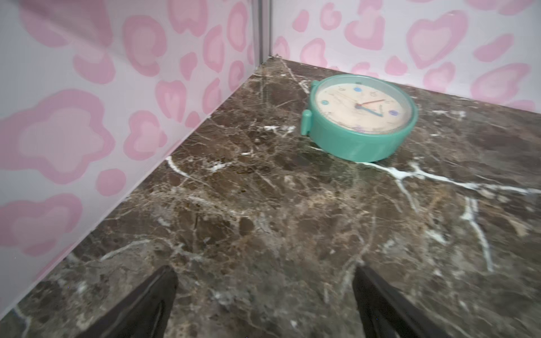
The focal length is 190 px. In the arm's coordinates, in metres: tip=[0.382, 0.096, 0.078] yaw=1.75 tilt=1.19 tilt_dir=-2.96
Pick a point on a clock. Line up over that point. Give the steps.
Clock: at (361, 117)
Going straight down, the gripper lands at: (266, 299)
Offset right in the image ≈ 0.111 m
Offset up in the image ≈ 0.159 m
Image right, in the arm's axes = (cos(yaw), sin(yaw)) = (cos(1.75), sin(1.75)) = (-0.178, 0.984)
Image up, in the arm's axes = (-sin(yaw), cos(yaw)) = (-0.984, -0.178)
Move = offset right * image right + offset up * image up = 0.111 * (-0.178, 0.984) + 0.159 * (-0.984, -0.178) = (-0.176, 0.081) m
Target = tip + move = (0.382, 0.096) + (-0.176, 0.081) = (0.206, 0.177) m
Length of the move = sqrt((-0.176)^2 + 0.081^2) = 0.194 m
Lined up before the move (within 0.02 m)? 0.194 >= 0.02, so no
